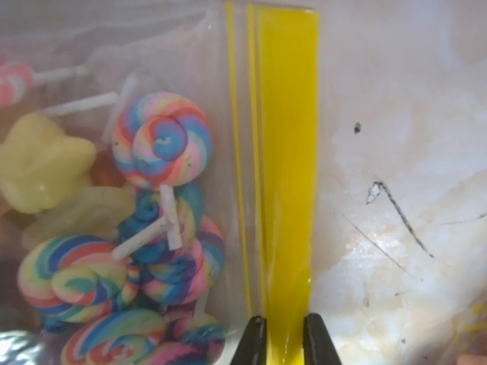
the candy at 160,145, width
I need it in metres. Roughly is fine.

Approx. 0.03 metres

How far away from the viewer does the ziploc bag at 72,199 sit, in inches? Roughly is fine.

Approx. 3 inches

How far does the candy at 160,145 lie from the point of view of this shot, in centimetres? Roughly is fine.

Approx. 7 centimetres

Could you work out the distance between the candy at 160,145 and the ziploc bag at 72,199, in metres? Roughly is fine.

Approx. 0.03 metres

